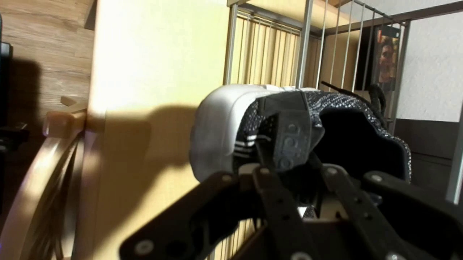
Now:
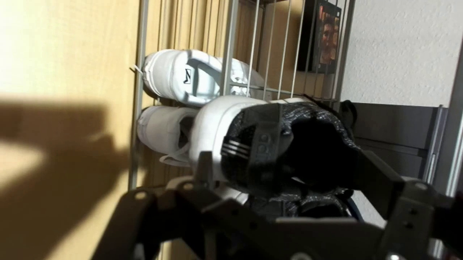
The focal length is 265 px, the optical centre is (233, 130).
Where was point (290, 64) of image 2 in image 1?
[349, 85]
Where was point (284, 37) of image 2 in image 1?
[342, 62]
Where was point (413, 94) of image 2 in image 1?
out of view
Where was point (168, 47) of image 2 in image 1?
[244, 83]
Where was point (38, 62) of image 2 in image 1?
[163, 102]
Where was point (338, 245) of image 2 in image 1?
on the gripper
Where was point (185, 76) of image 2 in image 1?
hidden
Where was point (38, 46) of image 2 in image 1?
[164, 91]
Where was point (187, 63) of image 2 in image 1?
hidden
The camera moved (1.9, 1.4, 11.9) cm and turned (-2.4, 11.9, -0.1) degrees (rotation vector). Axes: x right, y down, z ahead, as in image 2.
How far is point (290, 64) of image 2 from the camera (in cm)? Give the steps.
In image 1: (349, 85)
Lens distortion: small
Without the rotation = (349, 85) rotated by (2.4, -11.9, 0.1) degrees = (289, 77)
Disparity in y = 77 - 64 = 13 px
Pixels from centre = 77 - 130 = -53 px
Depth = (focal length · move down - pixels from centre · move ahead) / disparity = (265 · 1.4 - (-53) · 11.9) / 13 = (371 - (-630.7)) / 13 = 1001.7 / 13 = 77.1 cm
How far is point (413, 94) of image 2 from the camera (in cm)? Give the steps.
In image 1: out of view, so can't triangulate
Depth by eye ≈ 79.2 cm
